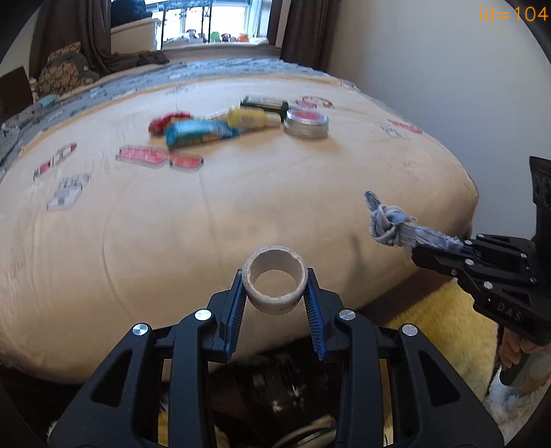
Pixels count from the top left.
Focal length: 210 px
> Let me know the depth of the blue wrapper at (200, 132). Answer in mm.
Approx. 247 millimeters.
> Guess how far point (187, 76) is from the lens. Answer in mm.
Approx. 570 millimeters.
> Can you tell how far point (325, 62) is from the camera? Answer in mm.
Approx. 1482 millimeters.
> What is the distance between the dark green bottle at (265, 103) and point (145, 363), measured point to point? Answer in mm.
Approx. 359 millimeters.
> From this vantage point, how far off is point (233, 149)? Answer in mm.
Approx. 255 millimeters.
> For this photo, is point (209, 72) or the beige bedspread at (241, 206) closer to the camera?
The beige bedspread at (241, 206).
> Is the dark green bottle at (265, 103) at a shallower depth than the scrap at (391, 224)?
No.
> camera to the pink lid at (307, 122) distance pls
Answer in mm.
Approx. 278 millimeters.
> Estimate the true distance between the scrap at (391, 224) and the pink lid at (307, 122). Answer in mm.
Approx. 200 millimeters.
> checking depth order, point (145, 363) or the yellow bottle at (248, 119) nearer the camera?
Point (145, 363).
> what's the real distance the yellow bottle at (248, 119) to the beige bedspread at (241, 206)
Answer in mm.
Approx. 159 millimeters.
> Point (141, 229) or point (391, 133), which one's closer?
Point (141, 229).
